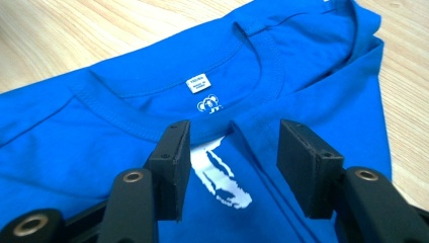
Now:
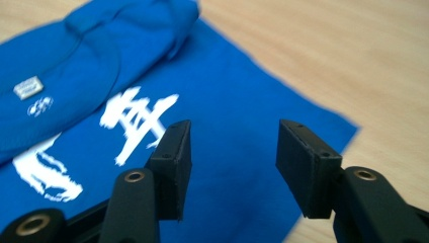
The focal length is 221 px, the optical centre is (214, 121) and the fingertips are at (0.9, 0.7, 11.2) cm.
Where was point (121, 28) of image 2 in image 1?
[290, 35]
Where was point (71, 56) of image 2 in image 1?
[234, 56]
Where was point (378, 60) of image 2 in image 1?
out of view
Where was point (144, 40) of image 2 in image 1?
[313, 50]
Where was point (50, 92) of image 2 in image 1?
[216, 90]
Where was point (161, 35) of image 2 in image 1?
[333, 48]
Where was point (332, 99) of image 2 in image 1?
out of view
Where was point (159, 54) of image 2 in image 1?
[328, 67]
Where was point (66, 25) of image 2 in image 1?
[234, 25]
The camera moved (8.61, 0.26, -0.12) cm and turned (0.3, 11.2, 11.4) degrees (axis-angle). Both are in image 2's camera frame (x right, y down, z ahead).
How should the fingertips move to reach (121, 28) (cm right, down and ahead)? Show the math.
Same point in image 1: (290, 35)
Lens distortion: small
Corrected for the turn = (290, 35) rotated by (-0.3, -11.2, -11.4) degrees = (227, 31)
Parallax in x = 227 − 121 = 106 px
Pixels from centre = 227 − 214 = 13 px
Depth = (focal length × move right − pixels from centre × move ahead) / parallax = (221 × 8.61 − 13 × (-0.12)) / 106 = (1902.81 − (-1.56)) / 106 = 1904.37 / 106 = 18.0 cm
Right of the camera = (x − centre x) × depth / focal length = (121 − 214) × 18.0 / 221 = -7.6 cm
Down from the camera = (y − centre y) × depth / focal length = (28 − 121) × 18.0 / 221 = -7.6 cm
Offset = (right, down, depth) − fingertips = (-7.6, -7.6, 18.0) − (0.9, 0.7, 11.2) = (-8.5, -8.3, 6.8) cm
Between the fingers? no
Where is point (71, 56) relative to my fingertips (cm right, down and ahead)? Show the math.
Same point in image 1: (234, 56)
Lens distortion: small
Corrected for the turn = (234, 56) rotated by (-0.3, -11.2, -11.4) degrees = (178, 58)
Parallax in x = 178 − 71 = 107 px
Pixels from centre = 178 − 214 = -36 px
Depth = (focal length × move right − pixels from centre × move ahead) / parallax = (221 × 8.61 − (-36) × (-0.12)) / 107 = (1902.81 − 4.32) / 107 = 1898.49 / 107 = 17.7 cm
Right of the camera = (x − centre x) × depth / focal length = (71 − 214) × 17.7 / 221 = -11.5 cm
Down from the camera = (y − centre y) × depth / focal length = (56 − 121) × 17.7 / 221 = -5.2 cm
Offset = (right, down, depth) − fingertips = (-11.5, -5.2, 17.7) − (0.9, 0.7, 11.2) = (-12.4, -5.9, 6.5) cm
Between the fingers? no
